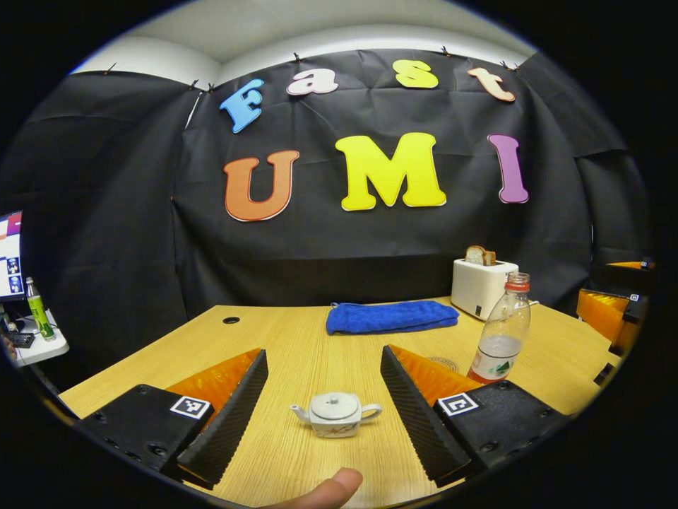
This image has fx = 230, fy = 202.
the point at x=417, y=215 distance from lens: 66.7 cm
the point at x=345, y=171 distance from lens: 69.3 cm
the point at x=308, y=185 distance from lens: 71.2 cm
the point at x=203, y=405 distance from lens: 5.8 cm
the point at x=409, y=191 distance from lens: 66.9 cm
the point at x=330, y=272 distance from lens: 70.4 cm
